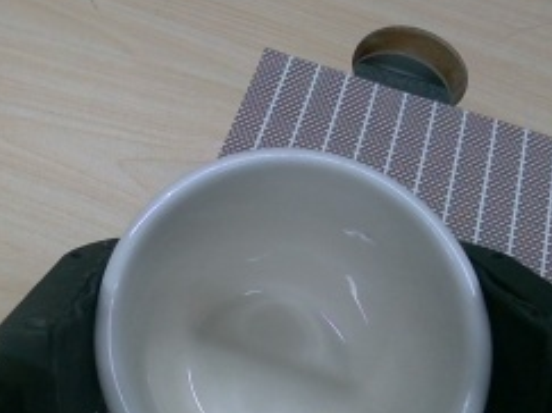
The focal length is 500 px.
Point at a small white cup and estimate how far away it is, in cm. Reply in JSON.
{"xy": [289, 330], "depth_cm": 10.3}
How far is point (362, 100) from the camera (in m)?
0.205
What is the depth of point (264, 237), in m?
0.096
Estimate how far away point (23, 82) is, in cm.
20.4
